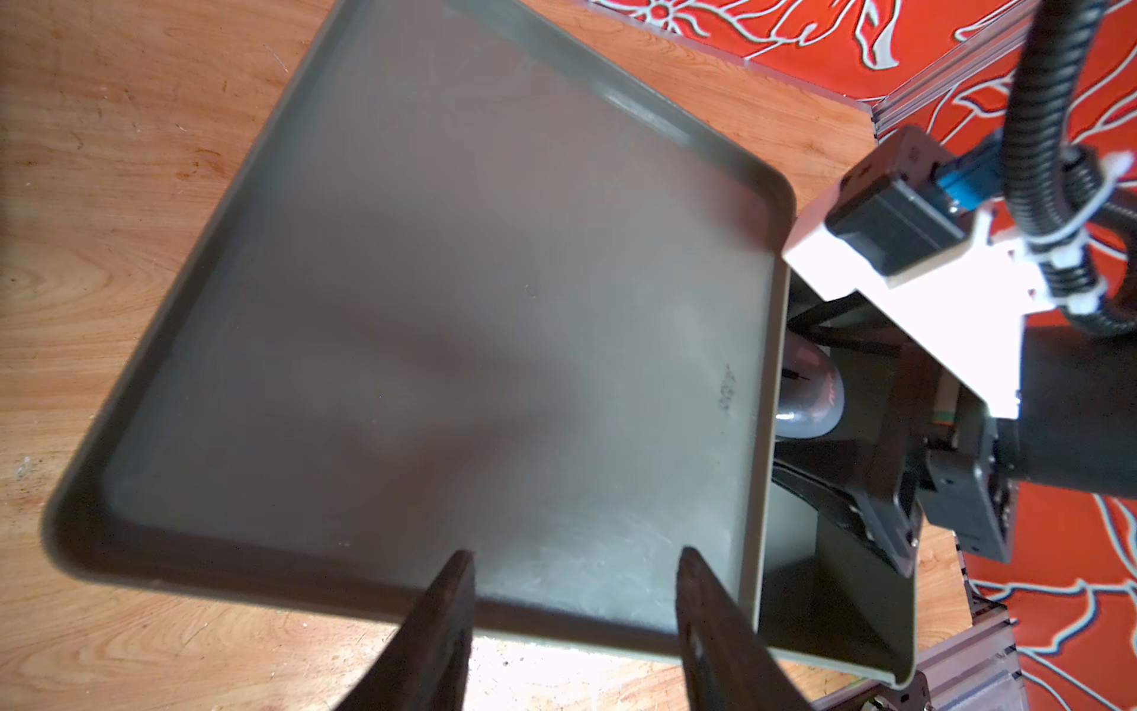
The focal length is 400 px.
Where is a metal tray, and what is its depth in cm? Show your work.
Pixel: (459, 346)
Edges: (180, 276), (779, 351)
Size in pixels = √((779 − 180)² + (351 − 276)²) = 604 px
Actual size ≈ 20.4 cm
Depth = focal length × actual size ÷ size in pixels = 400 × 20.4 ÷ 604 = 13.5 cm
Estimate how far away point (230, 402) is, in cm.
10.5
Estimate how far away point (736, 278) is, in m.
0.18
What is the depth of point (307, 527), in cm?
10.7
